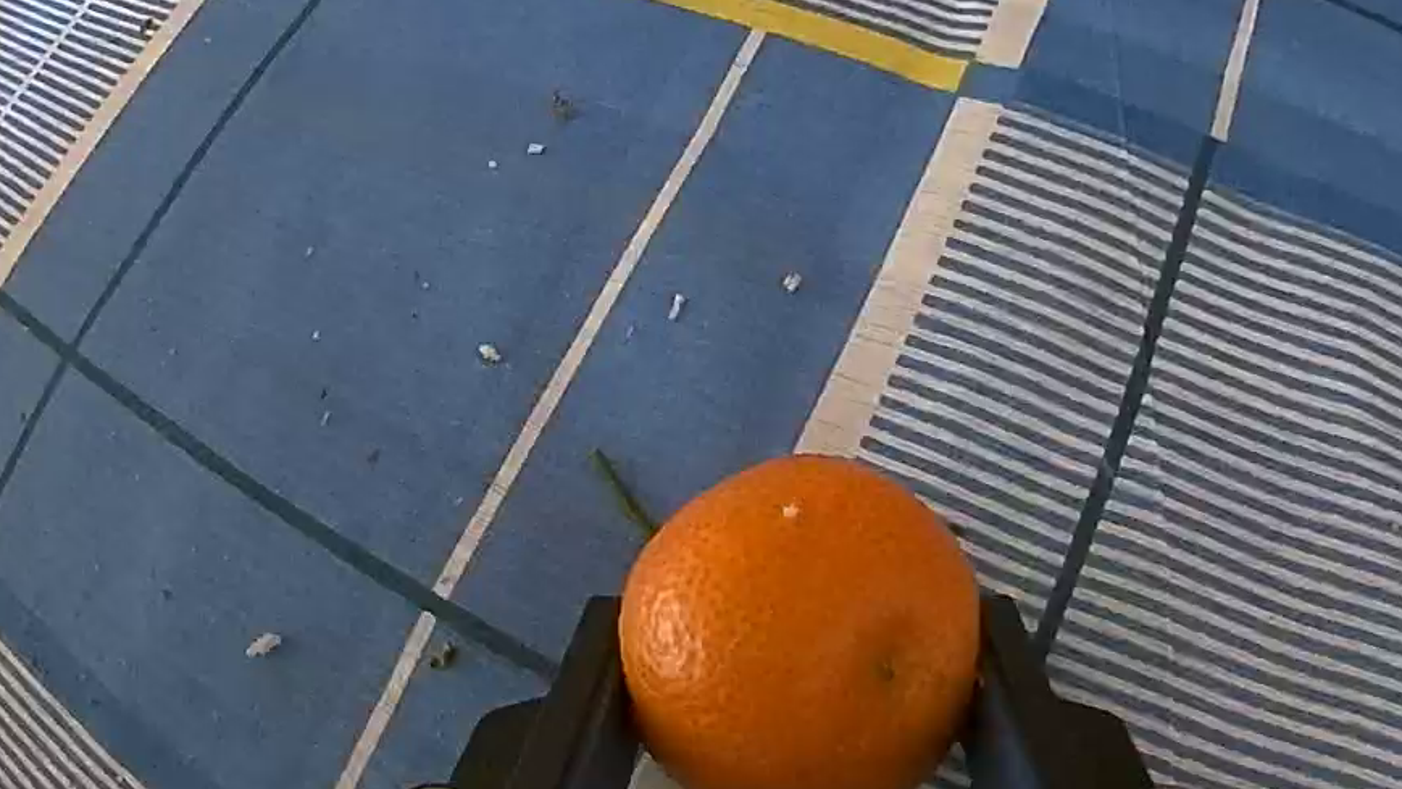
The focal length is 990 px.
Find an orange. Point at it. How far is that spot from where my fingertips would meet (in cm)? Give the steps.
Where the fingertips would meet: at (805, 632), depth ≈ 12.9 cm
Orange: at (804, 612), depth ≈ 9.6 cm
Forward = object depth - fingertip depth = 9.6 - 12.9 = -3.3 cm
Right of the fingertips ≈ 0.0 cm
Down from the fingertips ≈ -1.1 cm
Distance = √(forward² + right² + down²) = √((-3.3)² + 0.0² + (-1.1)²) = 3.5 cm
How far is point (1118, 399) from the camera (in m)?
0.13
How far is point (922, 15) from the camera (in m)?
0.16
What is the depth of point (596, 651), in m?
0.10
